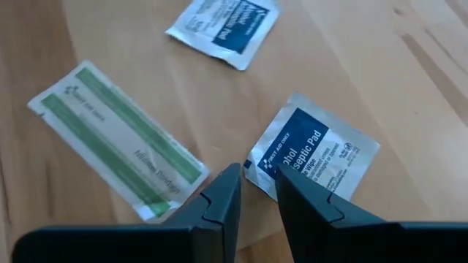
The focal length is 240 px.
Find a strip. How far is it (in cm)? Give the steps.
Position in the image: (121, 139)
Edges: (91, 167), (145, 113)
Size in pixels = sqrt((145 - 91)^2 + (167 - 113)^2) = 76 px
Real size ≈ 3.6 cm
Distance from the camera = focal length * real size / size in pixels = 240 * 3.6 / 76 = 11.4 cm
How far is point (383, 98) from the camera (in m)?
0.13
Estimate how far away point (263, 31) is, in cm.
13.7
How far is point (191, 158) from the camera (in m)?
0.12
